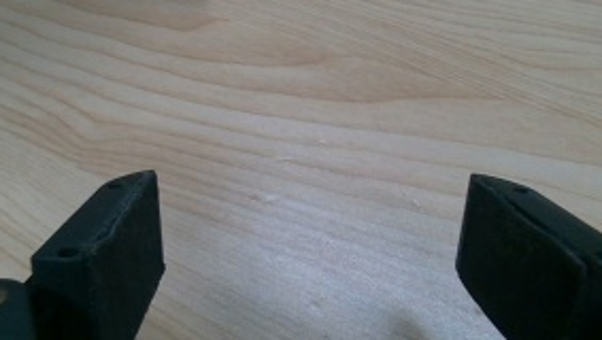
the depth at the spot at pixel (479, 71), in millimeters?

Approx. 173 mm

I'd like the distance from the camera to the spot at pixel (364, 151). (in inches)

Approx. 5.9 in

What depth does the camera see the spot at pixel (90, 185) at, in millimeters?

Approx. 141 mm

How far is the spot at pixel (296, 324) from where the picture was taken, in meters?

Approx. 0.118 m

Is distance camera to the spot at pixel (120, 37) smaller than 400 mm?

Yes

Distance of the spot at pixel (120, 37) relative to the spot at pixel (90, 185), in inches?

Approx. 2.8 in

